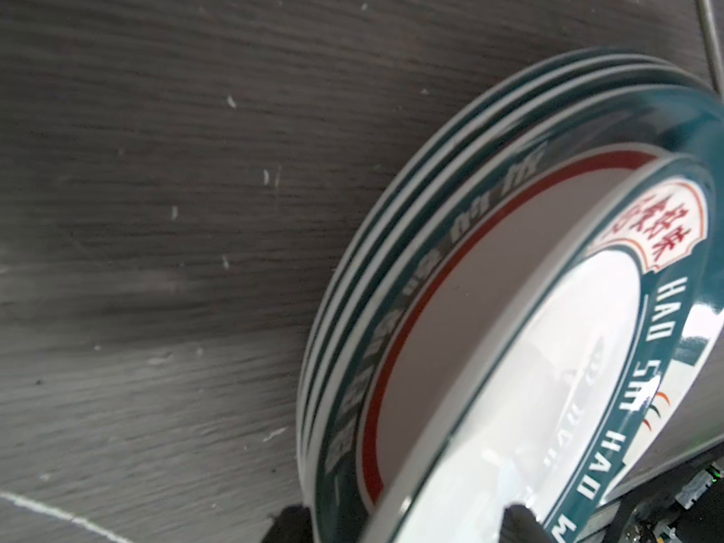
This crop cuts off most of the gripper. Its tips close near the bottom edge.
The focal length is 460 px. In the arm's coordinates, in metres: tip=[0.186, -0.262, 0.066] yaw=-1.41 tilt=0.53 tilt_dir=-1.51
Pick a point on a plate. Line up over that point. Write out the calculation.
Plate: pixel (588, 374)
Where the gripper would land: (299, 365)
Gap right in the image ~ 0.093 m
Gap up in the image ~ -0.020 m
Image right, in the arm's axes = (cos(yaw), sin(yaw)) = (cos(-1.41), sin(-1.41)) = (0.160, -0.987)
Image up, in the arm's axes = (-sin(yaw), cos(yaw)) = (0.987, 0.160)
Move = gap right * image right + gap up * image up = 0.093 * (0.160, -0.987) + (-0.020) * (0.987, 0.160) = (-0.005, -0.095) m
New position = tip + move = (0.186, -0.262) + (-0.005, -0.095) = (0.181, -0.357) m
Distance to move = sqrt((-0.005)**2 + (-0.095)**2) = 0.095 m
Lined up already (within 0.02 m)? 0.095 >= 0.02, so no
